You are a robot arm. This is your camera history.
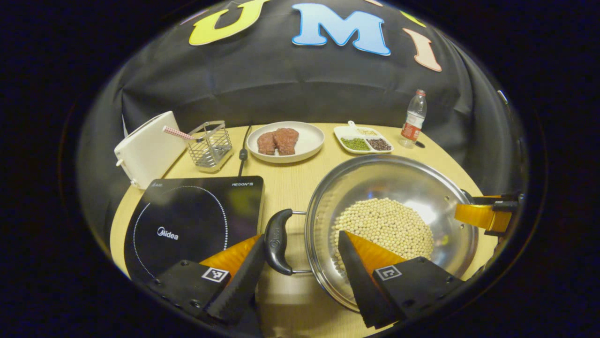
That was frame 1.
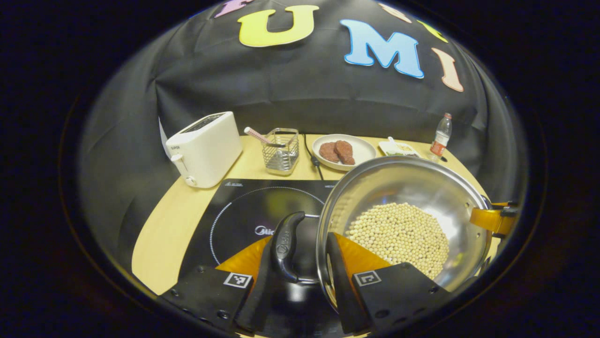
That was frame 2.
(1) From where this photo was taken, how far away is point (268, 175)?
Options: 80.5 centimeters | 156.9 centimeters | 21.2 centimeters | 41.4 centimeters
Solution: 41.4 centimeters
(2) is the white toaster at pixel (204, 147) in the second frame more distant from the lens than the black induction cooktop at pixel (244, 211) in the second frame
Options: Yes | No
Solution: Yes
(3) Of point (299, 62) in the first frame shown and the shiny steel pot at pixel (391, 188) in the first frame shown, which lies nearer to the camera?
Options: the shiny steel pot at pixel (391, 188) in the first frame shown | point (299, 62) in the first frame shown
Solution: the shiny steel pot at pixel (391, 188) in the first frame shown
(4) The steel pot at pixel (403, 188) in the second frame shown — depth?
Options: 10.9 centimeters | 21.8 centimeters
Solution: 21.8 centimeters
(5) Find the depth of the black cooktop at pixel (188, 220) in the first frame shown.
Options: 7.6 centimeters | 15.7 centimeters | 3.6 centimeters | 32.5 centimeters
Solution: 15.7 centimeters
